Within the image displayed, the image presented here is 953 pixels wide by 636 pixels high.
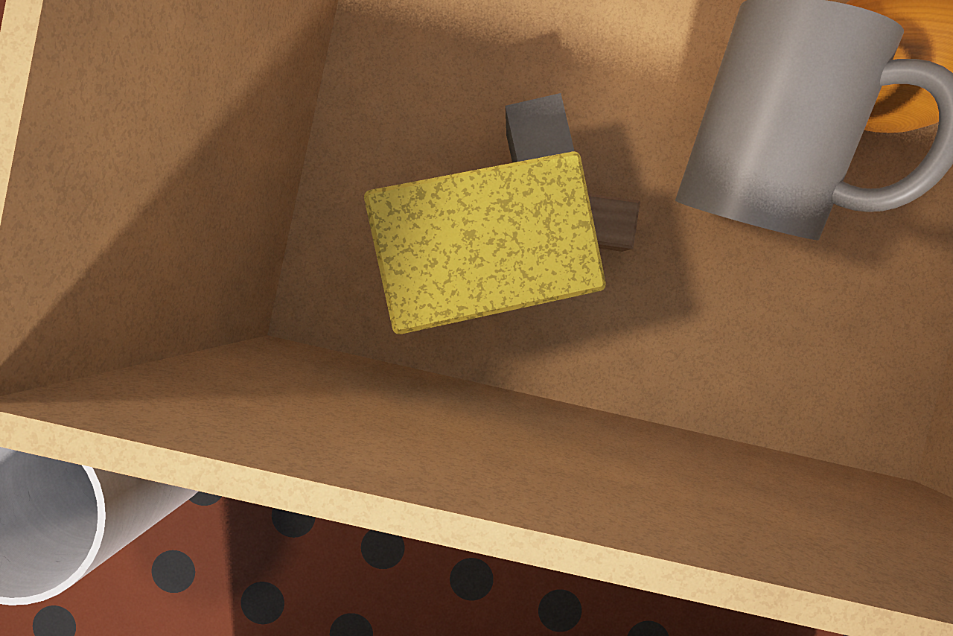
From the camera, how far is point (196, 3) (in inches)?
8.32

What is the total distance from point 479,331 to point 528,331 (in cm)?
2.8

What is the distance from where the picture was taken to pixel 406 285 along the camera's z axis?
0.880 ft

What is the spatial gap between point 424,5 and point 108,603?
39.2cm

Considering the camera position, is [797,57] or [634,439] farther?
[634,439]

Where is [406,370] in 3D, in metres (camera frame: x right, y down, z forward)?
(-0.038, 0.029, 0.354)

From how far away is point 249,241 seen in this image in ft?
1.008

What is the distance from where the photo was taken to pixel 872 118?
31.9 cm

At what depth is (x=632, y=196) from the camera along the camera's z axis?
363 millimetres

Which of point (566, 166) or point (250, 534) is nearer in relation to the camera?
point (566, 166)

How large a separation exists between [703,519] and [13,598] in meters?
0.272

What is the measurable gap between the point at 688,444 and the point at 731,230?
0.128m

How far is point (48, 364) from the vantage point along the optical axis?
177mm

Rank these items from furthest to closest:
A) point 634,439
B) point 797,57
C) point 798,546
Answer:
point 634,439 > point 797,57 > point 798,546

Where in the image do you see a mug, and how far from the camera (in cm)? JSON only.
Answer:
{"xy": [805, 116], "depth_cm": 26.5}

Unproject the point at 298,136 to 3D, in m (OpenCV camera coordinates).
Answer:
(-0.095, -0.097, 0.344)

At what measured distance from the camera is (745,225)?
0.364 meters

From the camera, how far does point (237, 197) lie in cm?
28.1
